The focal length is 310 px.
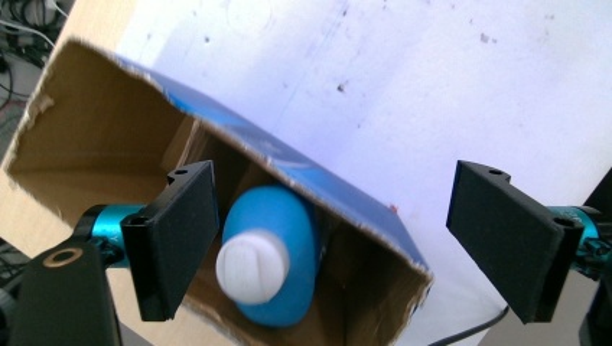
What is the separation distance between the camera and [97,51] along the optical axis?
18.8cm

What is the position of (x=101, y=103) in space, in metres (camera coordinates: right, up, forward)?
(-0.146, 0.050, 0.222)

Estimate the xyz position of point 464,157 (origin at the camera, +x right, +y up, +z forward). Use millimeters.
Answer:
(155, 15, 306)

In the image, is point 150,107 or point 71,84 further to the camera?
point 150,107

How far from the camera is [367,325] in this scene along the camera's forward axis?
212 mm

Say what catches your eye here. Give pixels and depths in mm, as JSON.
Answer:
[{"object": "bottle", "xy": [270, 253], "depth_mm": 138}, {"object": "box", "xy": [93, 137], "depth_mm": 235}]

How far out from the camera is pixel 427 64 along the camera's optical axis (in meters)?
0.305

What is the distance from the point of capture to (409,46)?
1.006ft

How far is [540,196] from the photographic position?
0.980ft

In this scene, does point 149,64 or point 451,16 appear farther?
point 149,64

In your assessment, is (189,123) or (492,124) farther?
(189,123)

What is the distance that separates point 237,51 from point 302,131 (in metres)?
0.111

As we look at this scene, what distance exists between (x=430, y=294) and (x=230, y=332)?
22.4 centimetres

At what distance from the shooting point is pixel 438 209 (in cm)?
31.3

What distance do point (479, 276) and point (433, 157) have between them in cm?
12.8

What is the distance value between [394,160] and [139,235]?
0.279 metres

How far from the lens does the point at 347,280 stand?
32.3cm

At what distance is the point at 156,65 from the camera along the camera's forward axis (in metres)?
0.346
